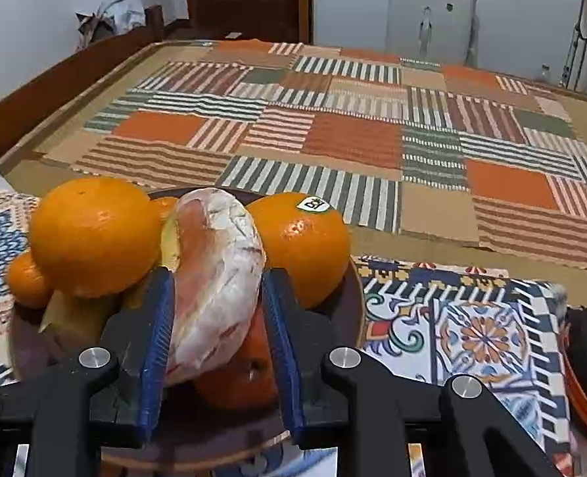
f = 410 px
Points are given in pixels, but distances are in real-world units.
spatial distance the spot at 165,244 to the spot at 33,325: 9.2 cm
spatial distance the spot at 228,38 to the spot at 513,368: 264.0 cm
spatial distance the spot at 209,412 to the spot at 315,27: 203.2 cm
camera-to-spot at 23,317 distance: 18.8 cm
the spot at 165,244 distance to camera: 19.5 cm
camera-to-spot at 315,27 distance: 185.7 cm
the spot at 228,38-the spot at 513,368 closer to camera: the spot at 513,368
